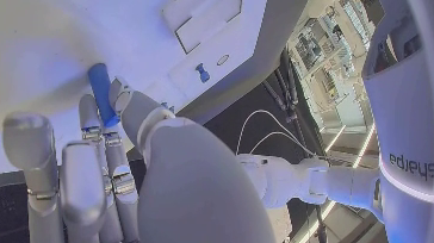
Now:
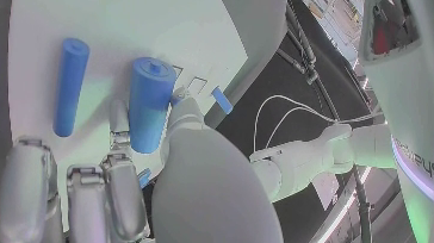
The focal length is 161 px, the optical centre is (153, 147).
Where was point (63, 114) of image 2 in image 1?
moved
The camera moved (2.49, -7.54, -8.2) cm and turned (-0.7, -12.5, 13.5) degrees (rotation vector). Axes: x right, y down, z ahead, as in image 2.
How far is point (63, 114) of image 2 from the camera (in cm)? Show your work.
Match in image 1: it moved, so can't triangulate
Depth by eye ≈ 8.3 cm
